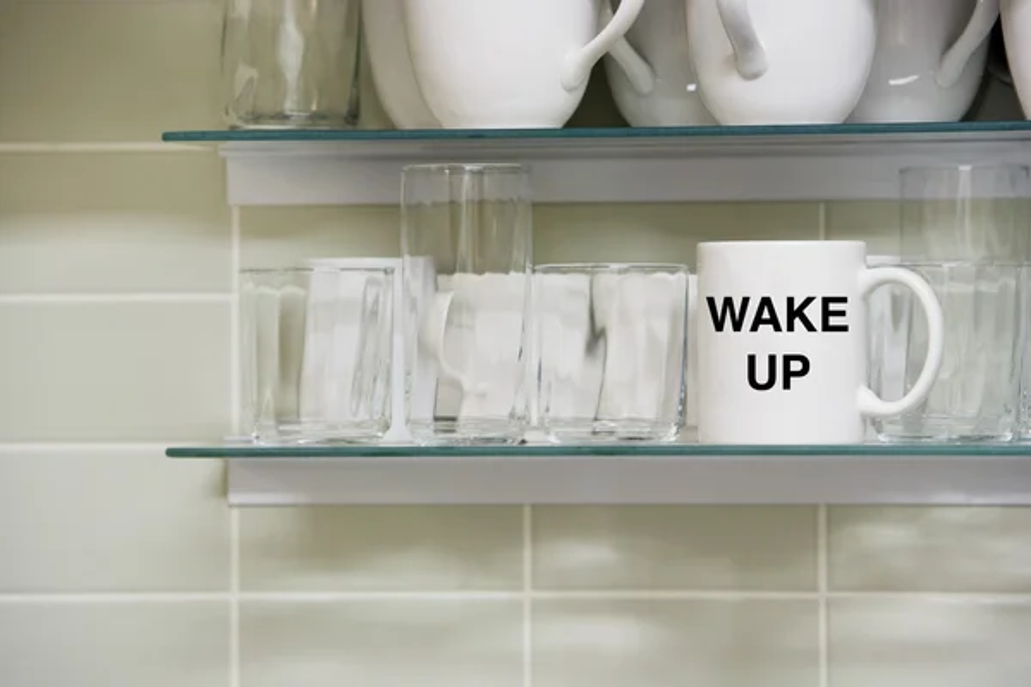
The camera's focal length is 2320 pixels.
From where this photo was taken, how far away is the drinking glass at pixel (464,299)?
Roughly 115.4 centimeters from the viewpoint.
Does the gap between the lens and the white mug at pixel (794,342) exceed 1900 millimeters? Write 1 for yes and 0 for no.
0
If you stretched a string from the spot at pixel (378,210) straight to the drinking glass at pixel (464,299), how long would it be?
About 13.2 centimeters apart.
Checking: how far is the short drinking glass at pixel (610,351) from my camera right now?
About 114.9 centimeters.
